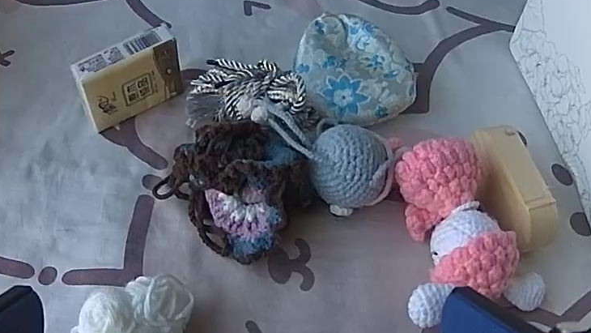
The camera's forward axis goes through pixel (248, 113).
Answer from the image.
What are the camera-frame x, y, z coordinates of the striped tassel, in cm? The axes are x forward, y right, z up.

41.2, 0.2, 4.3

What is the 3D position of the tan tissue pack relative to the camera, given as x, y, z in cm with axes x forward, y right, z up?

41.2, -8.0, 5.0

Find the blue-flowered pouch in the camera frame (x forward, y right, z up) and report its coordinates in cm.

43.7, 8.3, 6.2

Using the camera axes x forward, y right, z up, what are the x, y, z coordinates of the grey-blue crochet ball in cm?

35.4, 6.5, -0.7

